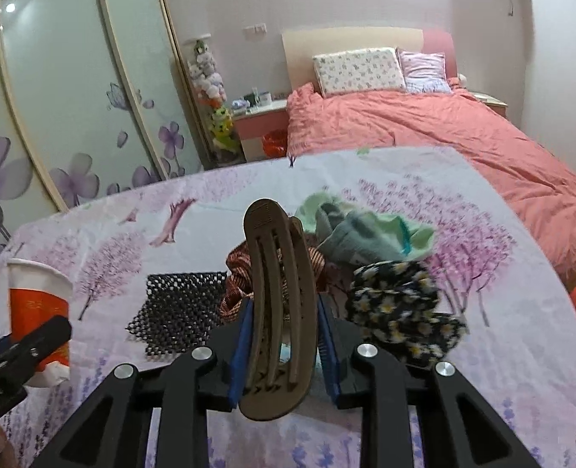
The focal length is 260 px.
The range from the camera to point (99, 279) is 25.4 cm.
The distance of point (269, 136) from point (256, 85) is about 52.1 cm.
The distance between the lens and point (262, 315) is 10.2 cm.
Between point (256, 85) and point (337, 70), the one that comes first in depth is point (337, 70).
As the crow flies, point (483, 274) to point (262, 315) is 19.3 cm.
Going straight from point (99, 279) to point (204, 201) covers 17.4 cm.
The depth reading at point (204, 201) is 33.7 cm.
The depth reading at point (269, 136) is 178.6 cm.
